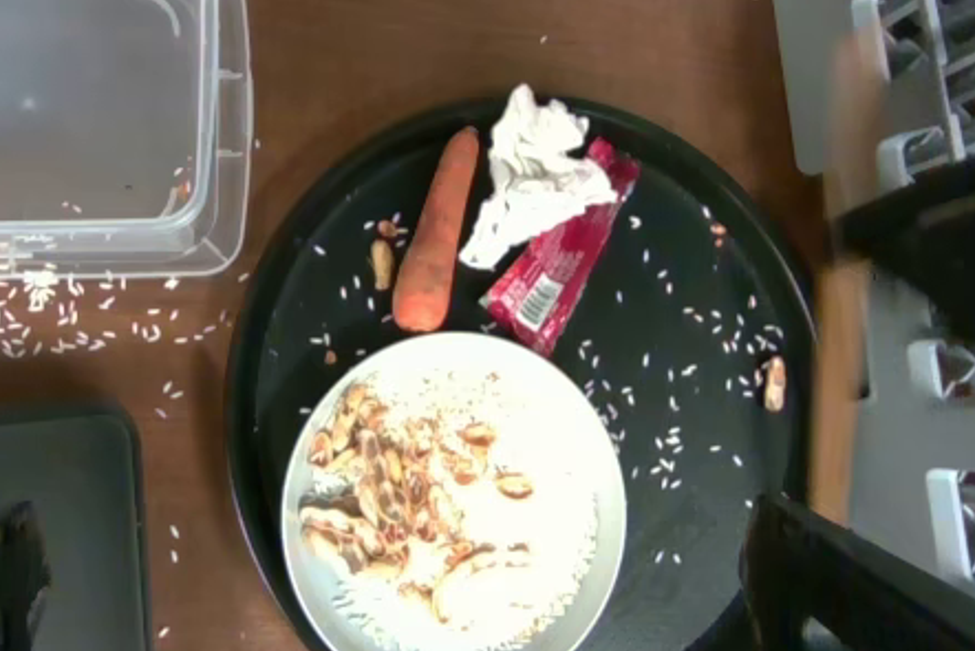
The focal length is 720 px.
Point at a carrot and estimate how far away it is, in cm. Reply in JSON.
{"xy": [426, 270], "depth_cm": 38.5}
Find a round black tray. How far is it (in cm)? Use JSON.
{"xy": [671, 632], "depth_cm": 40.7}
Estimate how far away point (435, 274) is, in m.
0.386
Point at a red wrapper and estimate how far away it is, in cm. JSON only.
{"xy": [534, 296], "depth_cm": 41.5}
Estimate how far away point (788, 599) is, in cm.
8.6
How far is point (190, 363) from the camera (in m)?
0.380
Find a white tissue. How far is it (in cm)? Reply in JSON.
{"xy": [548, 184], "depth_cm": 40.5}
